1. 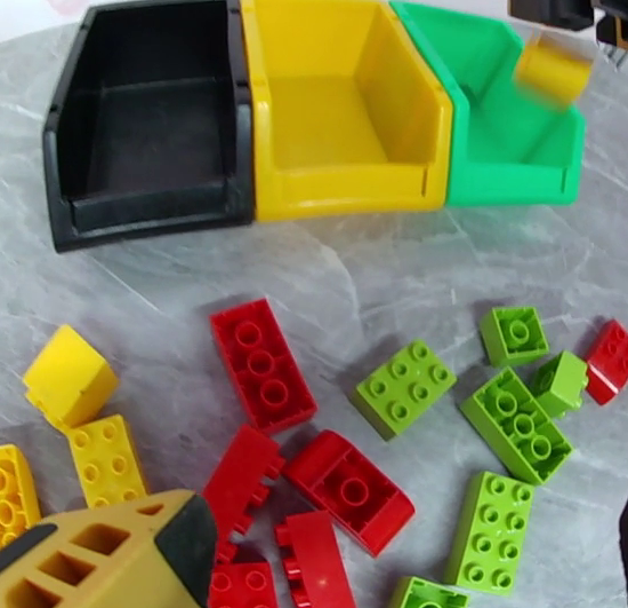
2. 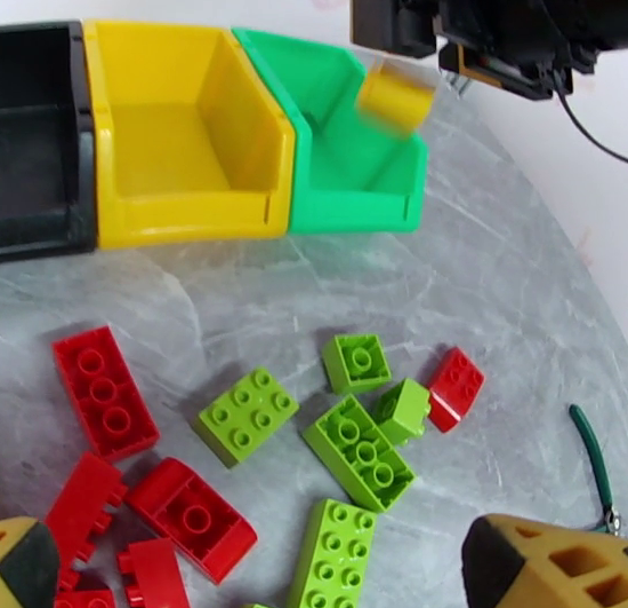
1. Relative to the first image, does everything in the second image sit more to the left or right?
Left
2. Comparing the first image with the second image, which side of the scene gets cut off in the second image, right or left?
Left
